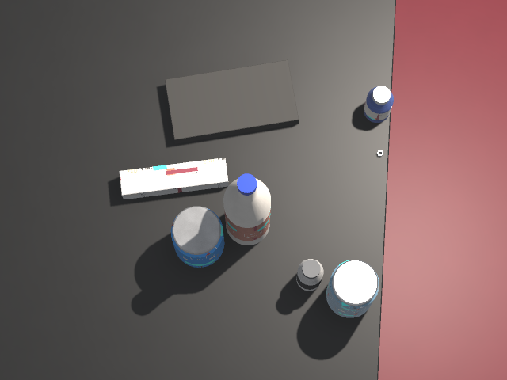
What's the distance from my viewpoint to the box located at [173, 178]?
Around 2.28 m

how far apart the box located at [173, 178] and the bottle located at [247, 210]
Around 0.24 m

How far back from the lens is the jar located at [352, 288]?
Around 2.13 m

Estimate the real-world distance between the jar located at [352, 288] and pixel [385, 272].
Around 0.99 m

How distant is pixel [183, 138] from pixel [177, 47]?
Around 0.18 m

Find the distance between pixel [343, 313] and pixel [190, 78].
Around 0.49 m

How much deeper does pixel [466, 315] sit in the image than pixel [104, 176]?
Around 0.77 m

